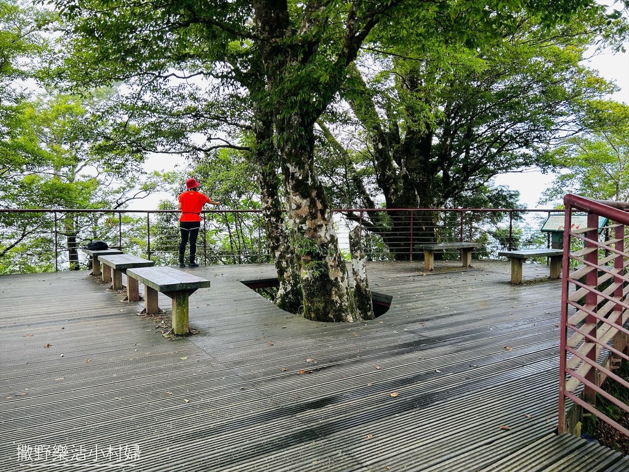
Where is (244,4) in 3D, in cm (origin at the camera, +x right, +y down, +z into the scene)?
(-95, -314, 604)

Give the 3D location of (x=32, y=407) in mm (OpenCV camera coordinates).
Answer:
(-1649, 1003, 2600)

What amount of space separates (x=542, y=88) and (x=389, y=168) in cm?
440

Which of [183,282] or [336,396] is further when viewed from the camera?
[183,282]

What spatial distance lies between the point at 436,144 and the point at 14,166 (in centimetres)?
1175

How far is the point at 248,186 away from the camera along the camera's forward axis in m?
12.5

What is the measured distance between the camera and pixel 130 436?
2.26 m

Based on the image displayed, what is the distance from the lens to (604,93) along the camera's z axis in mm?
11805

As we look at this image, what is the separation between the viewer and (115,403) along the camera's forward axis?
2652 millimetres

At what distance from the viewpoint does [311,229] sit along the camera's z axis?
4.98 m

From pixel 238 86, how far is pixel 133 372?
5203mm

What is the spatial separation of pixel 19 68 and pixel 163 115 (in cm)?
669

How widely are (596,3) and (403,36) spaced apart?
8.15ft

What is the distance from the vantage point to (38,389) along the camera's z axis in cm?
287

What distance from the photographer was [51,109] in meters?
16.8

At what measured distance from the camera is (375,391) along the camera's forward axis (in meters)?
2.81

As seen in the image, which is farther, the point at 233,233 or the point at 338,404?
the point at 233,233

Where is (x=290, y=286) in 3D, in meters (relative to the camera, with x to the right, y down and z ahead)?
(-0.35, 0.73, 6.52)

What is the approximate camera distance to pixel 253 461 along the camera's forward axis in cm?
204

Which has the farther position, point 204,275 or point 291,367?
point 204,275

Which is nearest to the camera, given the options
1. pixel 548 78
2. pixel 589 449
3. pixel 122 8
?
pixel 589 449

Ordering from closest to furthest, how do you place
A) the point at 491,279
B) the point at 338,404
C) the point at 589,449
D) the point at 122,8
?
the point at 589,449, the point at 338,404, the point at 122,8, the point at 491,279

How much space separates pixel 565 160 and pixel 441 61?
8848 mm
